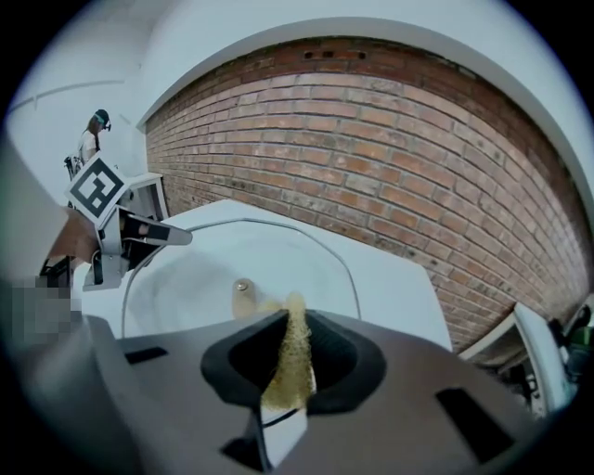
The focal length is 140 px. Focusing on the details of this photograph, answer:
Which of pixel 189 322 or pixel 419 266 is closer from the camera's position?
pixel 189 322

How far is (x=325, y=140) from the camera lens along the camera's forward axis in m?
0.419

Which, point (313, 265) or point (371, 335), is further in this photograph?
point (313, 265)

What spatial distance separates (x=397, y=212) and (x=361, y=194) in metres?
0.141

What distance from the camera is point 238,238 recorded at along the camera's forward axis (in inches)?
13.26

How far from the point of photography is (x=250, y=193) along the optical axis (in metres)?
0.647

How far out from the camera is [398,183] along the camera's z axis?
38.0 cm

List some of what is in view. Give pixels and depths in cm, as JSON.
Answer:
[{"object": "soft yellow sponge", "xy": [289, 356], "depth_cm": 8.4}]

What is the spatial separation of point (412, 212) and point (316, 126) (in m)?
0.444

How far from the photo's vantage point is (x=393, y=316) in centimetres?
20.7

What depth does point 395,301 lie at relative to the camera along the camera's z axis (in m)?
0.237

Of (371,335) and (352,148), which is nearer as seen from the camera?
(371,335)

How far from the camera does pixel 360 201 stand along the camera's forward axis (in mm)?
460

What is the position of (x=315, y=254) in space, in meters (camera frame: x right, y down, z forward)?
(0.040, 0.035, 0.333)

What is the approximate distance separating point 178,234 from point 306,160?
0.465 metres

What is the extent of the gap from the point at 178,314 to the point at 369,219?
56.7 centimetres

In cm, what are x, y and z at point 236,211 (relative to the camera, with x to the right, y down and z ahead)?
(-22.1, -10.0, 47.0)

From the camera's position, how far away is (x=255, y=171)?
0.582 meters
